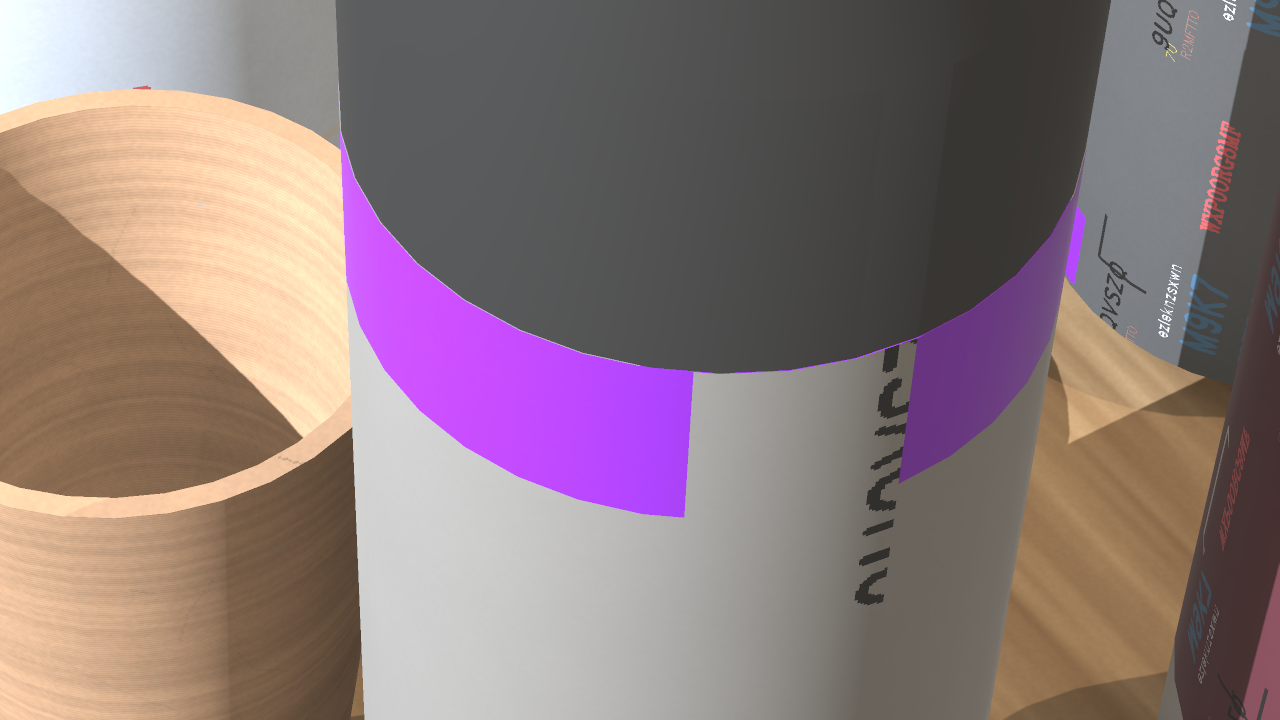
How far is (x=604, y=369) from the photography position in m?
0.35

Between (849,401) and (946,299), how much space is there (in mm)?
14

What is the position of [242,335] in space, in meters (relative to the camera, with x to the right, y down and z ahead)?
(-0.052, -0.003, 0.480)

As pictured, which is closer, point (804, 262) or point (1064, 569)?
point (804, 262)

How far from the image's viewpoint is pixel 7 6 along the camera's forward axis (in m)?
0.47

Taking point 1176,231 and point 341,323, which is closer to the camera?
point 341,323

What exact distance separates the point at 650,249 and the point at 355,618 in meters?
0.14

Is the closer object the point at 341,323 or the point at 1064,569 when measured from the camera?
the point at 341,323

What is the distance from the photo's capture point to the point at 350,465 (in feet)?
1.41

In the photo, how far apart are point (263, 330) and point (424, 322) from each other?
0.401ft

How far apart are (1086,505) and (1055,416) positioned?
1.7 centimetres

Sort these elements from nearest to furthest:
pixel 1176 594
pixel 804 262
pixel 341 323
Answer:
pixel 804 262, pixel 341 323, pixel 1176 594

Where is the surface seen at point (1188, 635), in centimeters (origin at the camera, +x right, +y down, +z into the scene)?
(6.8, 3.4, 45.2)

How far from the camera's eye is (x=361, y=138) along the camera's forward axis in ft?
1.16

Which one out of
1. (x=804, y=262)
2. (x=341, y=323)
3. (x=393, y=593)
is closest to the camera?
(x=804, y=262)

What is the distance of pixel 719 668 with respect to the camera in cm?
38.0

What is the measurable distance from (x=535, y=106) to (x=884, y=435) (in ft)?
0.18

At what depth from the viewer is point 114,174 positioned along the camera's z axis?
465mm

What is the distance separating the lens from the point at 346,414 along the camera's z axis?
0.42 metres

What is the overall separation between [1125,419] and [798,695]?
0.17 meters

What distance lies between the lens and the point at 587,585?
37.3cm

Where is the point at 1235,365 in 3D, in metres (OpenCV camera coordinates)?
(0.088, 0.001, 0.537)

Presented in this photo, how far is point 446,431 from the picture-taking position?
36.8 centimetres
